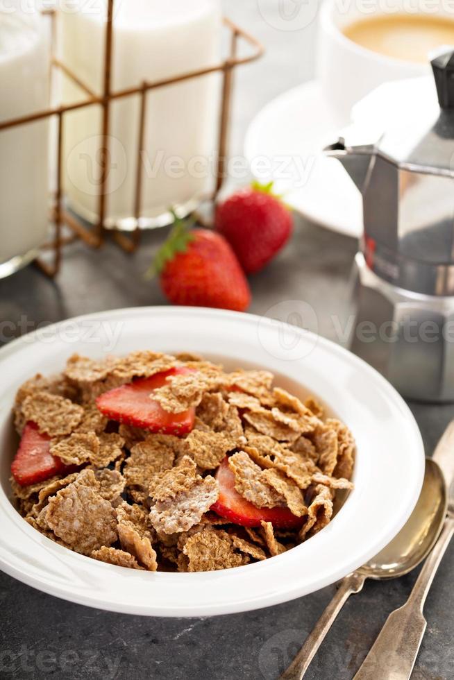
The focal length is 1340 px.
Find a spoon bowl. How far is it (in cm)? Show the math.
Location: (414, 530)
Edge pixels: (385, 577), (443, 477)
Size in pixels = √((443 - 385)² + (577 - 477)²) = 116 px
Physical size ≈ 5.1 cm
Depth = focal length × physical size / size in pixels = 1340 × 5.1 / 116 = 58.9 cm
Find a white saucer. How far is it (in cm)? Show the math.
Location: (304, 146)
Edge pixels: (275, 100), (347, 234)
Size in pixels = √((347 - 275)² + (234 - 100)²) = 152 px
Physical size ≈ 9.1 cm
Depth = focal length × physical size / size in pixels = 1340 × 9.1 / 152 = 80.2 cm
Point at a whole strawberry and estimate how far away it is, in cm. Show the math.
Location: (200, 270)
Edge pixels: (164, 243), (248, 304)
Size in pixels = √((248 - 164)² + (304 - 243)²) = 104 px
Physical size ≈ 5.6 cm
Depth = focal length × physical size / size in pixels = 1340 × 5.6 / 104 = 72.2 cm
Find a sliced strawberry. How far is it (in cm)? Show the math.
Location: (145, 406)
Edge pixels: (98, 396), (194, 415)
Size in pixels = √((194 - 98)² + (415 - 396)²) = 98 px
Physical size ≈ 4.3 cm
Depth = focal length × physical size / size in pixels = 1340 × 4.3 / 98 = 58.8 cm
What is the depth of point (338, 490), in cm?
59.3
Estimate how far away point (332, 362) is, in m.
0.64
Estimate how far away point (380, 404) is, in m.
0.61
